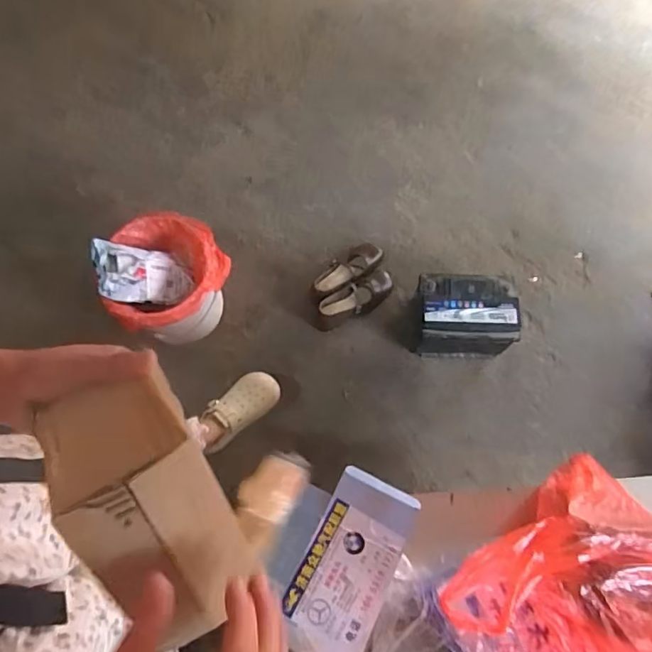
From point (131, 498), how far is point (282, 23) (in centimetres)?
184.9

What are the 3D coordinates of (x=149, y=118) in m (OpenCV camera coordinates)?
(-0.602, -0.707, 1.734)

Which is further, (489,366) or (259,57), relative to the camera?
(259,57)

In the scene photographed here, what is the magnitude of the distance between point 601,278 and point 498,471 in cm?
59.5

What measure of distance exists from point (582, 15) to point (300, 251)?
3.914 ft

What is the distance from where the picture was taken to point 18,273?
5.529 ft

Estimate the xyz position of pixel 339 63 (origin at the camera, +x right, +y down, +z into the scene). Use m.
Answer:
(0.044, -0.825, 1.596)

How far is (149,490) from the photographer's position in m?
0.285

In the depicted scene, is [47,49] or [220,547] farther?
[47,49]

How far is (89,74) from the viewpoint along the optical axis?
1.998 meters

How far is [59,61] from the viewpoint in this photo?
208.7 centimetres

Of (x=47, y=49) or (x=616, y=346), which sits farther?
(x=47, y=49)

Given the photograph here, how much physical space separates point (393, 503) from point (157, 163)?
1.320 metres

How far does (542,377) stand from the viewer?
1282mm

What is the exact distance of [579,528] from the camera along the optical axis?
0.623 metres

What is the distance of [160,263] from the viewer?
1.221m

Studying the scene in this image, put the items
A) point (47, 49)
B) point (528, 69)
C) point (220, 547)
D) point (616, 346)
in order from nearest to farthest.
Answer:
point (220, 547) < point (616, 346) < point (528, 69) < point (47, 49)

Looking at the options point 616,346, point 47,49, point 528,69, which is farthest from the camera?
point 47,49

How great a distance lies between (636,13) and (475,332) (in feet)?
4.248

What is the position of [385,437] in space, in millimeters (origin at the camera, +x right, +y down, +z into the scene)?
(149, 279, 1274)

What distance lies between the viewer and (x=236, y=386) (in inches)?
48.44

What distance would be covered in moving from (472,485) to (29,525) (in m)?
0.936

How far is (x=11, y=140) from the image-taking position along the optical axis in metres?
1.753
